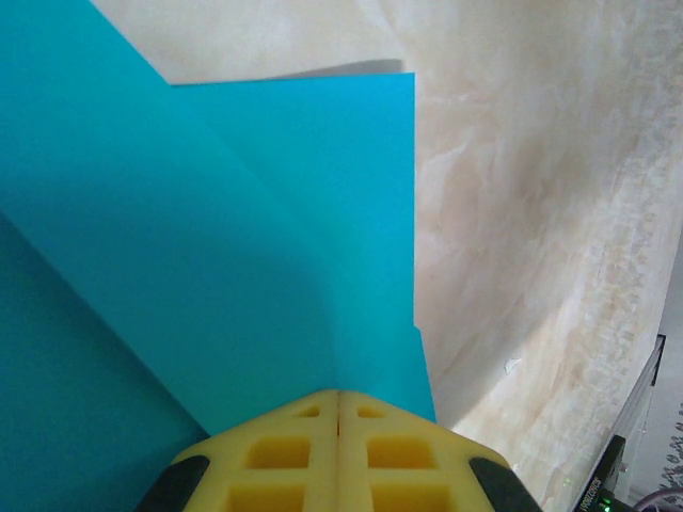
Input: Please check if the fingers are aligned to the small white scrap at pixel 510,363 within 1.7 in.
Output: no
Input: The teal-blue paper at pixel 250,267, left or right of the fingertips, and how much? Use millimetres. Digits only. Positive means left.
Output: +14
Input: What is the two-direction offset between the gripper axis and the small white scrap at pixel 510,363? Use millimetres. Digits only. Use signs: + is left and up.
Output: [-71, -41]
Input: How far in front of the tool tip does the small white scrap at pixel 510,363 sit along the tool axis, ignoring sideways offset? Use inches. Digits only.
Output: 2.6
